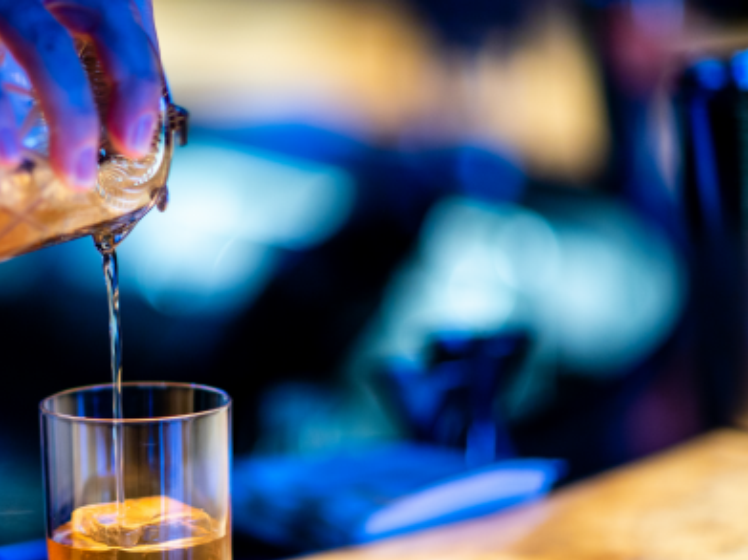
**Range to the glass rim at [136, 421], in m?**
That's 0.632 meters.

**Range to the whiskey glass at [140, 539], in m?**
That's 0.636 meters.

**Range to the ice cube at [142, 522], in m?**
That's 0.640 meters.

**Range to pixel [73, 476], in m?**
That's 0.651 meters.

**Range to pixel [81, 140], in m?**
That's 0.564 meters.

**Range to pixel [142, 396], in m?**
That's 0.694 meters.

